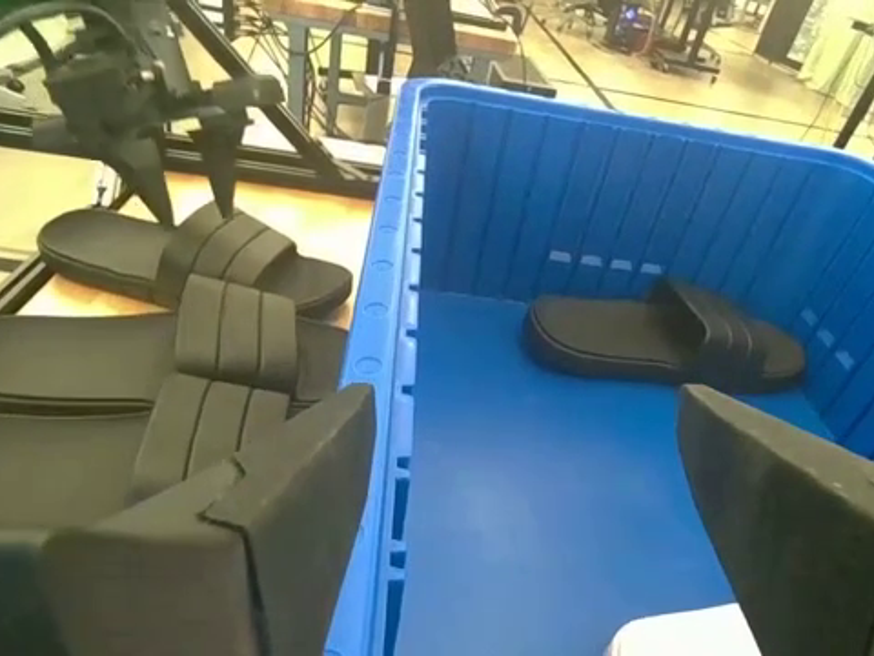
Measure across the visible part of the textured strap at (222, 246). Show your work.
True size ≈ 9.9 cm
Opposite edges: (158, 263), (276, 232)
Apparent size = √((276 − 158)² + (263 − 232)²) = 122 px
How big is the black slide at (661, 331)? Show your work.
True size ≈ 26.0 cm
Opposite edges: (527, 317), (801, 347)
Apparent size = √((801 − 527)² + (347 − 317)²) = 276 px
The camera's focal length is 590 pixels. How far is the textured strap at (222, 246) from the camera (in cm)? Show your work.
Distance from the camera = focal length × true size ÷ apparent size = 590 × 9.9 ÷ 122 = 47.9 cm
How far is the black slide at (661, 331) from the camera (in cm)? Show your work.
Distance from the camera = focal length × true size ÷ apparent size = 590 × 26.0 ÷ 276 = 55.6 cm
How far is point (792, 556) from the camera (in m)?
0.076
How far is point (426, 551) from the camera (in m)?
0.359
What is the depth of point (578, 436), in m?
0.461
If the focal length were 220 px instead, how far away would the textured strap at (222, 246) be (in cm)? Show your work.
Distance from the camera = focal length × true size ÷ apparent size = 220 × 9.9 ÷ 122 = 17.9 cm
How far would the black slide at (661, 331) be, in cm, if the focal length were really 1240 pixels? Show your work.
Distance from the camera = focal length × true size ÷ apparent size = 1240 × 26.0 ÷ 276 = 116.8 cm
